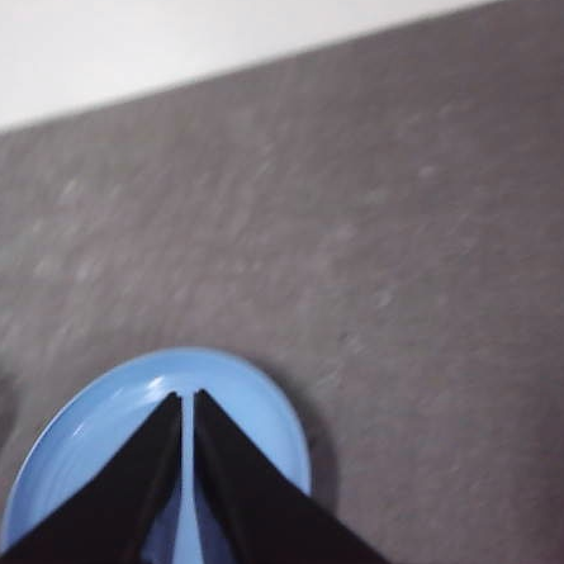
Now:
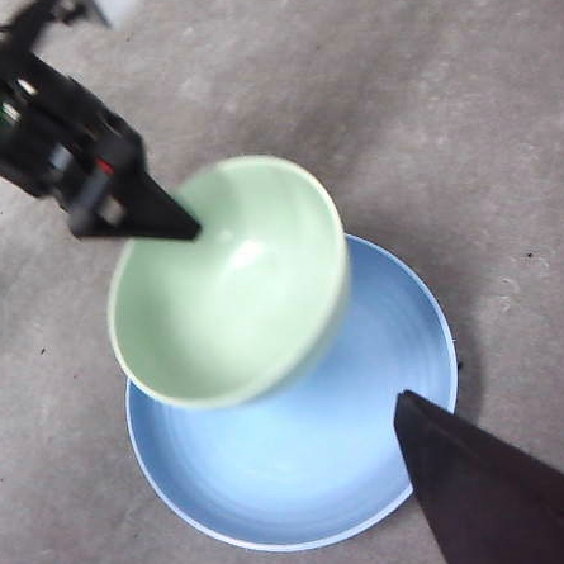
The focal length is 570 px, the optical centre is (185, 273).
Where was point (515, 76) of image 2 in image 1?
[299, 209]
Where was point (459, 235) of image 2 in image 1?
[286, 334]
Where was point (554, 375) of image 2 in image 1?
[388, 429]
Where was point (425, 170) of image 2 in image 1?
[249, 290]
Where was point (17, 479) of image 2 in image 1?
out of view
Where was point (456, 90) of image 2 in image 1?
[259, 227]
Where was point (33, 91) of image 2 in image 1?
moved
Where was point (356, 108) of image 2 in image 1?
[186, 255]
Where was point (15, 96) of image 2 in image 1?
moved
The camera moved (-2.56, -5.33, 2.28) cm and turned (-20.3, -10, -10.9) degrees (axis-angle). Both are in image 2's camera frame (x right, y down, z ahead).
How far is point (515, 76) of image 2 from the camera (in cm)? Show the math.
In image 1: (299, 209)
Lens distortion: small
Without the rotation = (299, 209) rotated by (20.3, 10, 10.9) degrees = (460, 15)
Disparity in y = 15 − 76 = -61 px
Pixels from centre = 15 − 273 = -258 px
Depth = (focal length × move down − pixels from centre × move ahead) ÷ disparity = (570 × (-5.33) − (-258) × 2.28) ÷ (-61) = (-3038.1 − (-588.24)) ÷ (-61) = -2449.86 ÷ (-61) = 40.2 cm
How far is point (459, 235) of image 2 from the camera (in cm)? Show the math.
In image 1: (286, 334)
Lens distortion: small
Without the rotation = (286, 334) rotated by (20.3, 10, 10.9) degrees = (402, 157)
Disparity in y = 157 − 235 = -78 px
Pixels from centre = 157 − 273 = -116 px
Depth = (focal length × move down − pixels from centre × move ahead) ÷ disparity = (570 × (-5.33) − (-116) × 2.28) ÷ (-78) = (-3038.1 − (-264.48)) ÷ (-78) = -2773.62 ÷ (-78) = 35.6 cm
